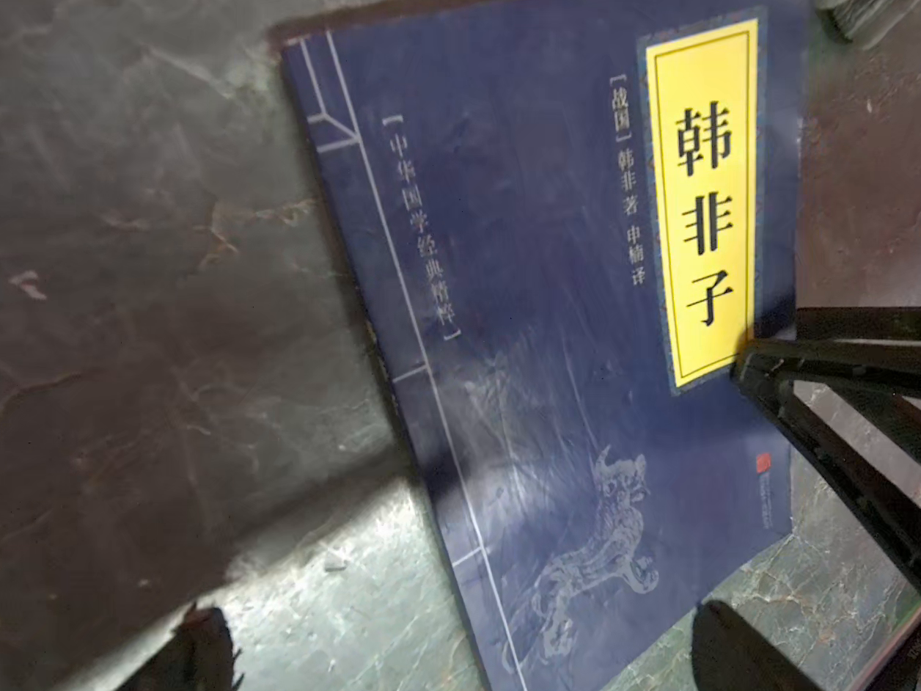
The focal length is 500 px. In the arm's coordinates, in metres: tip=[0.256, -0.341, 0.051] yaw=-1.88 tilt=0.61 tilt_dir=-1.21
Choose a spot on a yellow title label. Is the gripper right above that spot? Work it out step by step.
Yellow title label: at (700, 70)
Going straight down, the gripper lands at: (394, 543)
Gap right in the picture: about 0.080 m
Gap up in the picture: about 0.117 m
Picture right, in the arm's axes = (cos(yaw), sin(yaw)) = (cos(-1.88), sin(-1.88)) = (-0.304, -0.953)
Picture up, in the arm's axes = (-sin(yaw), cos(yaw)) = (0.953, -0.304)
Move = gap right * picture right + gap up * picture up = 0.080 * (-0.304, -0.953) + 0.117 * (0.953, -0.304) = (0.087, -0.112) m
Goal = tip + move = (0.256, -0.341) + (0.087, -0.112) = (0.343, -0.453) m
Length of the move = sqrt(0.087^2 + (-0.112)^2) = 0.142 m
Lined up (within 0.02 m)? 0.142 >= 0.02, so no
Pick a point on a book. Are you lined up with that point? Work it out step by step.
Book: at (559, 140)
Going straight down, the gripper lands at: (394, 543)
Gap right in the picture: about 0.039 m
Gap up in the picture: about 0.096 m
Picture right, in the arm's axes = (cos(yaw), sin(yaw)) = (cos(-1.88), sin(-1.88)) = (-0.304, -0.953)
Picture up, in the arm's axes = (-sin(yaw), cos(yaw)) = (0.953, -0.304)
Move = gap right * picture right + gap up * picture up = 0.039 * (-0.304, -0.953) + 0.096 * (0.953, -0.304) = (0.080, -0.066) m
Goal = tip + move = (0.256, -0.341) + (0.080, -0.066) = (0.336, -0.407) m
Length of the move = sqrt(0.080^2 + (-0.066)^2) = 0.104 m
Lined up (within 0.02 m)? 0.104 >= 0.02, so no
